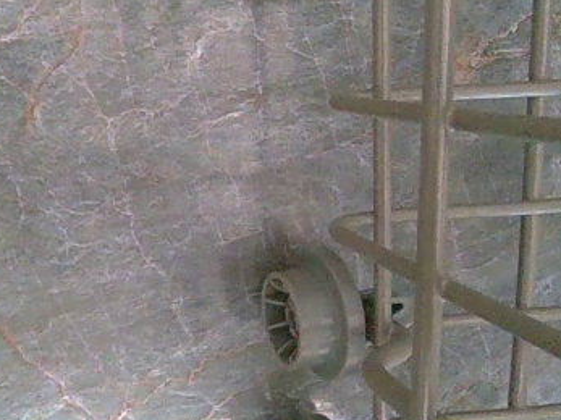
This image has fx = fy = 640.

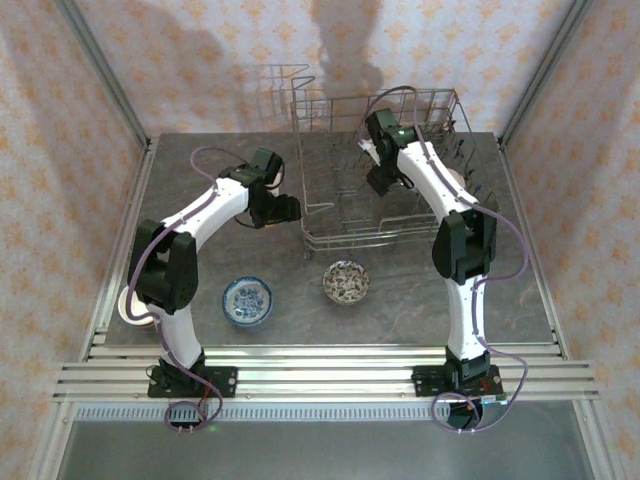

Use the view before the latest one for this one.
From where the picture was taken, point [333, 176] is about 19.0 cm away.
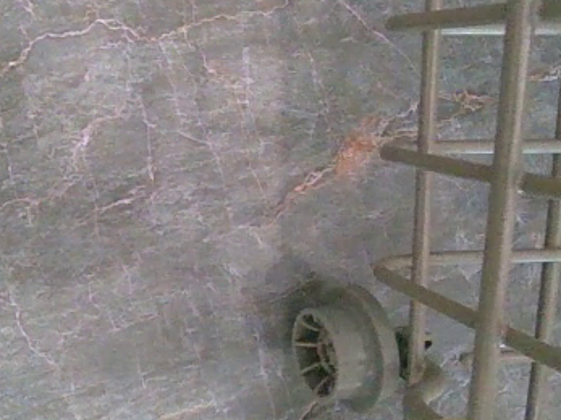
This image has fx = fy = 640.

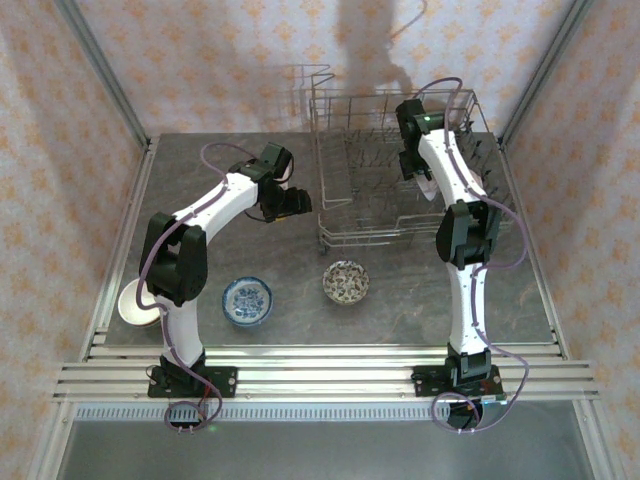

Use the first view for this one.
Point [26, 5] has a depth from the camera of 14.7 cm.
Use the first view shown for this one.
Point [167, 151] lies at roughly 16.8 cm from the camera.
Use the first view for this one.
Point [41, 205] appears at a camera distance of 15.7 cm.
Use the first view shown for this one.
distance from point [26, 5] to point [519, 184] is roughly 16.2 cm
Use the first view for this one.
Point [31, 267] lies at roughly 15.9 cm from the camera.
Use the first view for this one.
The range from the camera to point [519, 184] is 22.0 cm.
